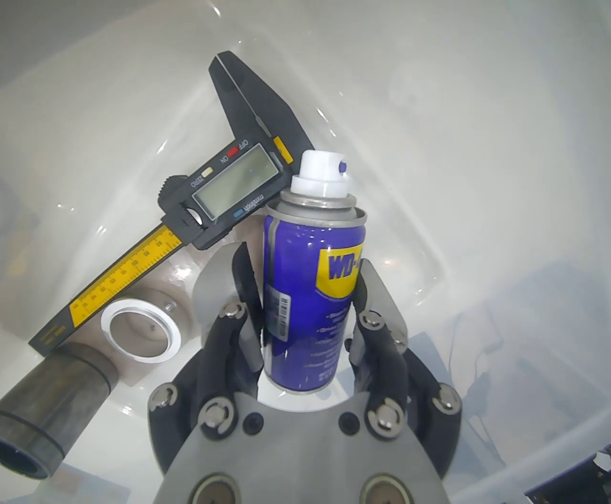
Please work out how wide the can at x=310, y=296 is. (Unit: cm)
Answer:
About 4.1 cm across.
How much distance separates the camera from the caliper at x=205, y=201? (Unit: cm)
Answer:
10.6 cm from the camera.
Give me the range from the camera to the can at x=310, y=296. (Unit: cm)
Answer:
Somewhere near 9.9 cm.
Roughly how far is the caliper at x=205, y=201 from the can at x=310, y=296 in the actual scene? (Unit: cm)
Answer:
approx 6.5 cm
